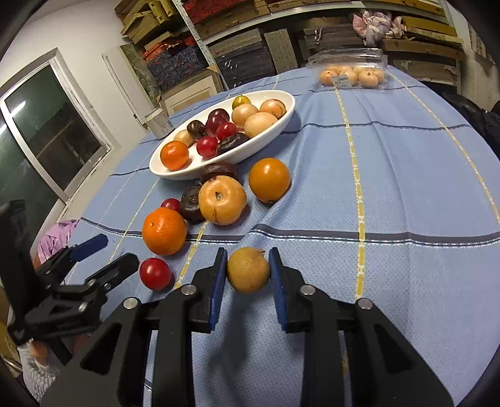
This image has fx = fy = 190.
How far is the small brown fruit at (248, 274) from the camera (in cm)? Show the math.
Actual span ≈ 2.8 cm
Endpoints: (248, 246), (248, 293)
Span in pixels = 293 − 246 = 47 px
Depth = focal length × actual span ÷ span in pixels = 190 × 2.8 ÷ 47 = 11.3 cm
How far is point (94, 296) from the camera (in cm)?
8.9
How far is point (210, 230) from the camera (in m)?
0.19
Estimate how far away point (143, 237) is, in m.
0.17
